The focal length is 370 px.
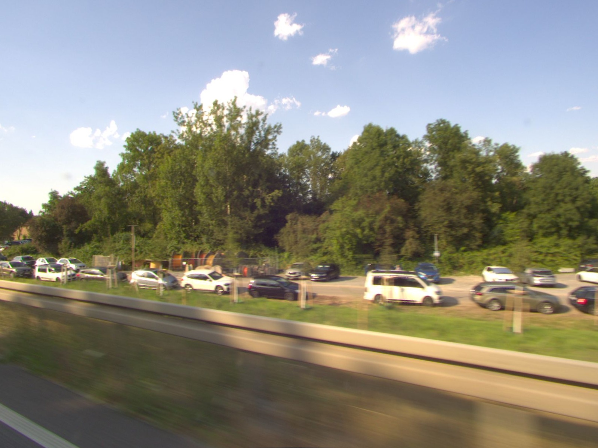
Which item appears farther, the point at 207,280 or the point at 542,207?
the point at 542,207

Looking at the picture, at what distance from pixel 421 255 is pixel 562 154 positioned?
27719 mm

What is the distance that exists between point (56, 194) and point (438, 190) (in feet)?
193

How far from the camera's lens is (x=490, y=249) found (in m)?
41.8

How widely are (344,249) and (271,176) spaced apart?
65.4ft

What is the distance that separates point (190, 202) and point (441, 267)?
1255 inches

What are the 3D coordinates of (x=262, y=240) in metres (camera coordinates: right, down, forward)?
(-5.10, 2.26, 51.22)

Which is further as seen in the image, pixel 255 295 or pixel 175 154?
pixel 175 154

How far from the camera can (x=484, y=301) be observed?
22.2 m

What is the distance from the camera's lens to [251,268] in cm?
3879

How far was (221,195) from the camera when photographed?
43.3 metres

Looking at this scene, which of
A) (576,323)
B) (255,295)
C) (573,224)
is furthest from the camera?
(573,224)

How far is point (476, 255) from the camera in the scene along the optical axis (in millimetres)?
39733

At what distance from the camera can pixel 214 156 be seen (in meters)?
42.8

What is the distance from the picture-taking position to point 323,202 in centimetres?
5687

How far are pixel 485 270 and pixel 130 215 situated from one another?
157ft

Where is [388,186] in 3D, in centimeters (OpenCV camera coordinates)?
(1082, -437, 4450)

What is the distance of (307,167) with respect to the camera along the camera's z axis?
2380 inches

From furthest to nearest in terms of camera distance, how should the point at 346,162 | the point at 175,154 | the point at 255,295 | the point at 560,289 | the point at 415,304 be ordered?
the point at 346,162 > the point at 175,154 > the point at 560,289 > the point at 255,295 > the point at 415,304

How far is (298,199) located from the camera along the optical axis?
56.3 metres

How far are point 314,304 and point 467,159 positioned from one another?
29.3 metres

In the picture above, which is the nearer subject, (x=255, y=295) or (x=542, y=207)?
(x=255, y=295)

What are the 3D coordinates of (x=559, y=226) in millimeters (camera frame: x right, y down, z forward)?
(32016, 345, 45656)
